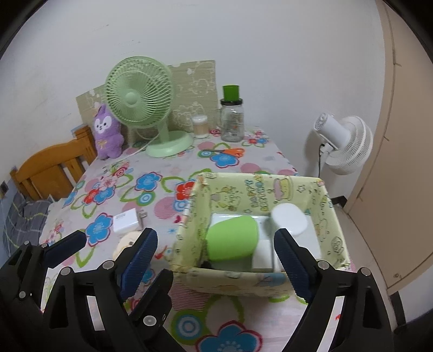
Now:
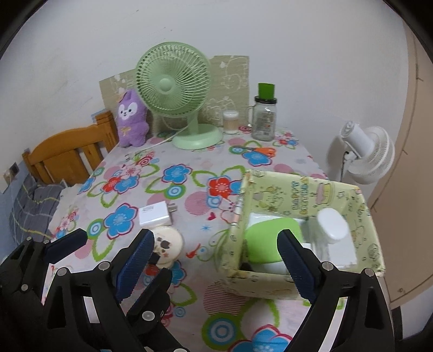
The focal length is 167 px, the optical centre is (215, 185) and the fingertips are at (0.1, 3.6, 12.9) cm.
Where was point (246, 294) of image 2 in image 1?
[209, 291]
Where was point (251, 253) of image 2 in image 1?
[211, 252]
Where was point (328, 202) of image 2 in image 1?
[288, 197]
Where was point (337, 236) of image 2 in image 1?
[294, 232]
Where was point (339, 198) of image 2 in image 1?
[300, 192]
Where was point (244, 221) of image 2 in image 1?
[197, 221]
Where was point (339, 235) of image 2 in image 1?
[296, 230]
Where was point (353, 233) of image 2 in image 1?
[317, 226]
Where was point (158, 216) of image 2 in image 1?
[129, 223]
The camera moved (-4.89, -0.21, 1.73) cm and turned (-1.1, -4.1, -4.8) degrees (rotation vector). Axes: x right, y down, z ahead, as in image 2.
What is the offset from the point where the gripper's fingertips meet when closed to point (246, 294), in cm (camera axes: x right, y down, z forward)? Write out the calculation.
In image 1: (209, 291)
Lens distortion: too large to triangulate
Depth ≈ 15.8 cm
Right of the camera ≈ 3.5 cm
Down from the camera ≈ 12.3 cm
Offset = (right, down, depth) - fingertips = (3.5, 12.3, 15.8) - (0.1, 3.6, 12.9) = (3.4, 8.7, 2.9) cm
If I closed now, would that point be between the fingertips? no
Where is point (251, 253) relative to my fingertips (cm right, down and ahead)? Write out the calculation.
In image 1: (211, 252)
Lens distortion: too large to triangulate
Depth ≈ 21.6 cm
Right of the camera ≈ 5.0 cm
Down from the camera ≈ 9.5 cm
Offset = (right, down, depth) - fingertips = (5.0, 9.5, 21.6) - (0.1, 3.6, 12.9) = (4.9, 5.9, 8.7) cm
If I closed now, would that point be between the fingertips? no
